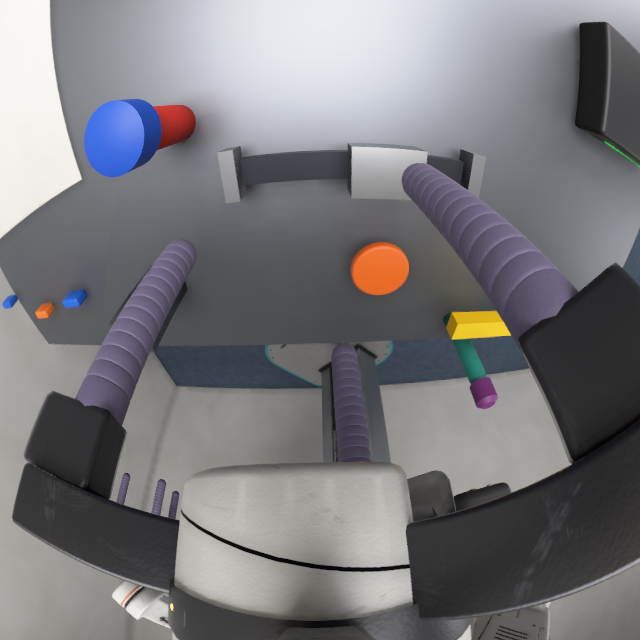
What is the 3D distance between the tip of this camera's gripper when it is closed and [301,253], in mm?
230

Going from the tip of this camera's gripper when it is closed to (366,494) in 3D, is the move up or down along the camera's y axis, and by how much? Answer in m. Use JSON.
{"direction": "down", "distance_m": 0.054}

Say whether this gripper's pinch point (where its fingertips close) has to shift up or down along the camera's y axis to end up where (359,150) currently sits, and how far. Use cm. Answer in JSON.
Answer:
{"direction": "up", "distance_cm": 12.0}

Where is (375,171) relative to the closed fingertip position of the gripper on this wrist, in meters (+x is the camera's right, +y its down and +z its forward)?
(0.054, -0.106, 0.082)

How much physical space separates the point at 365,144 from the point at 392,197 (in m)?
0.058

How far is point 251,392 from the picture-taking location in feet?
6.235

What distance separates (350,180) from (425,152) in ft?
0.250

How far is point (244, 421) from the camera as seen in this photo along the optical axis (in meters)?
1.725

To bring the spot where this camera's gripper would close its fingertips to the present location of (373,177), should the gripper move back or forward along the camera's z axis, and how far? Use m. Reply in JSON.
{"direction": "forward", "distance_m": 0.086}

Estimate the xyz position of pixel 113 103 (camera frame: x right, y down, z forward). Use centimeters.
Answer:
(-15.4, -16.2, 11.7)

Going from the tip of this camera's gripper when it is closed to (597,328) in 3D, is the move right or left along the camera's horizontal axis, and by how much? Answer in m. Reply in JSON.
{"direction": "right", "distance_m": 0.046}

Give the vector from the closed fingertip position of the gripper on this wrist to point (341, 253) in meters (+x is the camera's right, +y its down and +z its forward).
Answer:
(0.032, -0.061, 0.222)

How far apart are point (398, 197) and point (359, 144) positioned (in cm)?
6.3

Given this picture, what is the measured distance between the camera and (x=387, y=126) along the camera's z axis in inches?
9.68

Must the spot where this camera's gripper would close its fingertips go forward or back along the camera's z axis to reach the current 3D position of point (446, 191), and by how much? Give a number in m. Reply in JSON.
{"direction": "back", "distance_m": 0.068}

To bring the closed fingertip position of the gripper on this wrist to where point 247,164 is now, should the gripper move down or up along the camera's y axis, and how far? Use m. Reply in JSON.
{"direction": "up", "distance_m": 0.133}

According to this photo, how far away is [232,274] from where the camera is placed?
0.379m

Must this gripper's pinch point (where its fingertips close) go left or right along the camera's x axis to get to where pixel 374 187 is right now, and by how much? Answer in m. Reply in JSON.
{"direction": "right", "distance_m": 0.054}

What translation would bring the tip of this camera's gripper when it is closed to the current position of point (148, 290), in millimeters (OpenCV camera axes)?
(-60, 17, -50)

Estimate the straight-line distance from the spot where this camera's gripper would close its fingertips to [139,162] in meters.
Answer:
0.173
